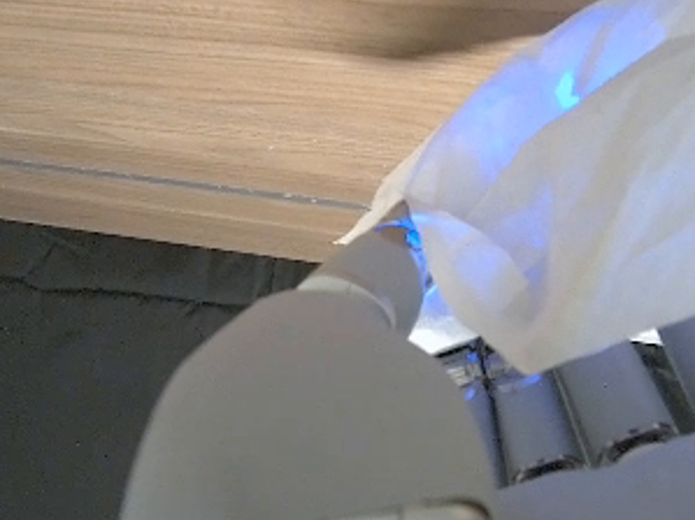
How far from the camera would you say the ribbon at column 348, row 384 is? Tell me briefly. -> I can't find the ribbon in this picture.
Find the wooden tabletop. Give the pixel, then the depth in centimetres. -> column 84, row 35, 31.0 cm
